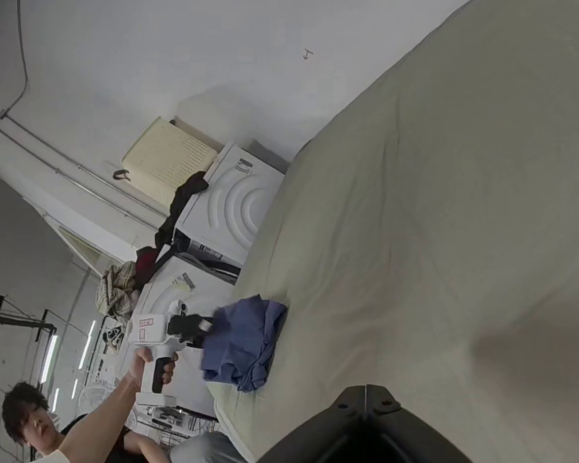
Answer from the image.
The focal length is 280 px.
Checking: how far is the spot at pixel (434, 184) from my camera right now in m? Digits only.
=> 0.264
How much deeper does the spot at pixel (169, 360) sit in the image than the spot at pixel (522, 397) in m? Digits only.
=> 0.428
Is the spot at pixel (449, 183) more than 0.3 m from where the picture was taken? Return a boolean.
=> false
